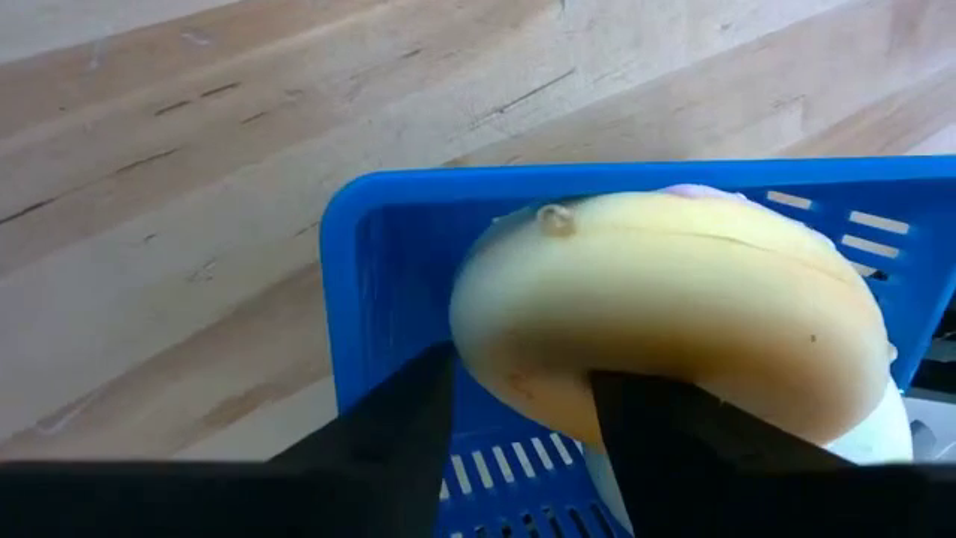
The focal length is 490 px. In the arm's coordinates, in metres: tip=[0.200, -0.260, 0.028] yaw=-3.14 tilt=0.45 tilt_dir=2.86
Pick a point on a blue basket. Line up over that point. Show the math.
Blue basket: pixel (407, 218)
Spot straight below the gripper: (526, 357)
Error right in the picture ≈ -0.015 m
Error up in the picture ≈ 0.024 m
Picture right, in the arm's axes = (cos(yaw), sin(yaw)) = (cos(-3.14), sin(-3.14)) = (-1.000, -0.002)
Picture up, in the arm's axes = (-sin(yaw), cos(yaw)) = (0.002, -1.000)
Move = error right × picture right + error up × picture up = -0.015 × (-1.000, -0.002) + 0.024 × (0.002, -1.000) = (0.015, -0.024) m
Target = tip + move = (0.200, -0.260) + (0.015, -0.024) = (0.215, -0.284) m
Length of the move = √(0.015² + (-0.024)²) = 0.028 m
Already lined up (within 0.02 m)? 0.028 ≥ 0.02, so no
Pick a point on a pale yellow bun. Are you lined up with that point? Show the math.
Pale yellow bun: pixel (681, 289)
Spot straight below the gripper: (526, 357)
Error right in the picture ≈ 0.008 m
Error up in the picture ≈ 0.031 m
Picture right, in the arm's axes = (cos(yaw), sin(yaw)) = (cos(-3.14), sin(-3.14)) = (-1.000, -0.002)
Picture up, in the arm's axes = (-sin(yaw), cos(yaw)) = (0.002, -1.000)
Move = error right × picture right + error up × picture up = 0.008 × (-1.000, -0.002) + 0.031 × (0.002, -1.000) = (-0.008, -0.031) m
Target = tip + move = (0.200, -0.260) + (-0.008, -0.031) = (0.192, -0.291) m
Length of the move = √((-0.008)² + (-0.031)²) = 0.032 m
Lined up (within 0.02 m)? 0.032 ≥ 0.02, so no
